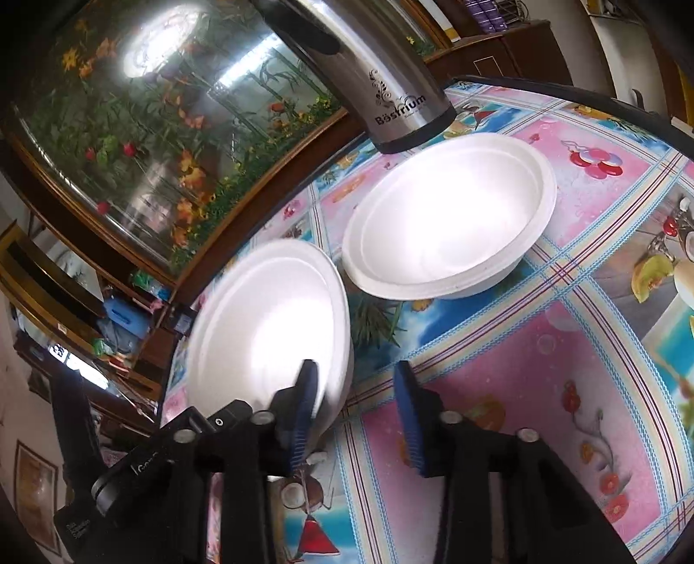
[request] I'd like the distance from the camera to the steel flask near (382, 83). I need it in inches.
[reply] Roughly 9 inches.
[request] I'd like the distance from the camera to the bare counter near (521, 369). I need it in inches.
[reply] Roughly 4 inches.
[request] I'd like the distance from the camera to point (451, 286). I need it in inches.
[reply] Roughly 4 inches.
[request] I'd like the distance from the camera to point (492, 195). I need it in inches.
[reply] Roughly 6 inches.
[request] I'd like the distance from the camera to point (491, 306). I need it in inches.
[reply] Roughly 5 inches.
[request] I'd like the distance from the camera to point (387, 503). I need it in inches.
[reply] Roughly 4 inches.
